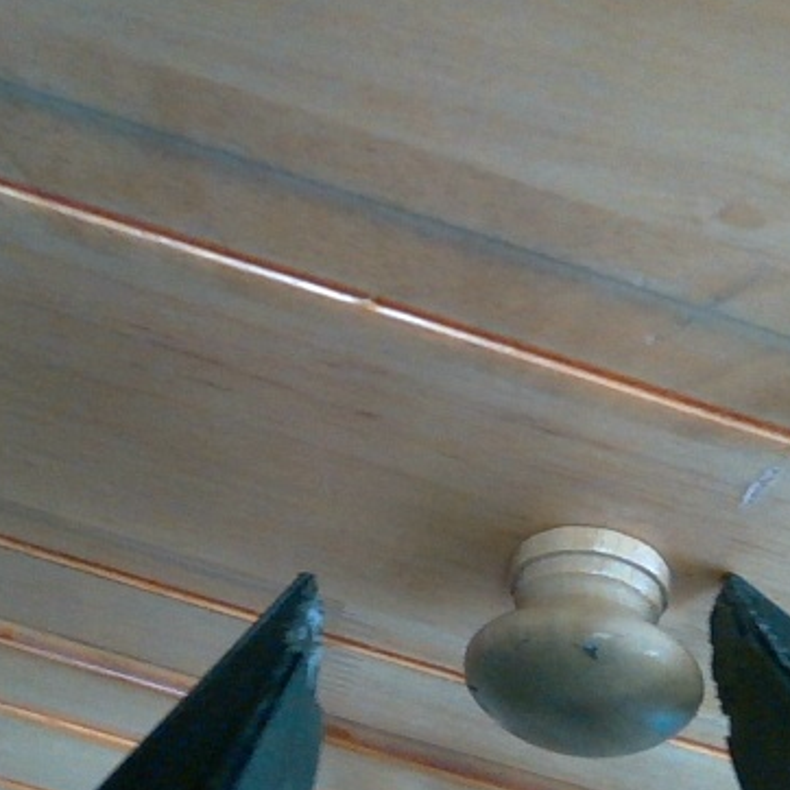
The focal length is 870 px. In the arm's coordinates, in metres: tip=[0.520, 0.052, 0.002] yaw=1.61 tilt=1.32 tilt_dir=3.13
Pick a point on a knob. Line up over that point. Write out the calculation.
Knob: pixel (585, 662)
Going straight down, the gripper lands at: (502, 594)
Error right in the image: about 0.005 m
Error up in the image: about -0.013 m
Image right, in the arm's axes = (cos(yaw), sin(yaw)) = (cos(1.61), sin(1.61)) = (-0.039, 0.999)
Image up, in the arm's axes = (-sin(yaw), cos(yaw)) = (-0.999, -0.039)
Move = error right * image right + error up * image up = 0.005 * (-0.039, 0.999) + (-0.013) * (-0.999, -0.039) = (0.013, 0.006) m
Goal = tip + move = (0.520, 0.052) + (0.013, 0.006) = (0.533, 0.058) m
Distance to move = sqrt(0.013^2 + 0.006^2) = 0.014 m
Lined up already (within 0.02 m)? 0.014 < 0.02, so yes
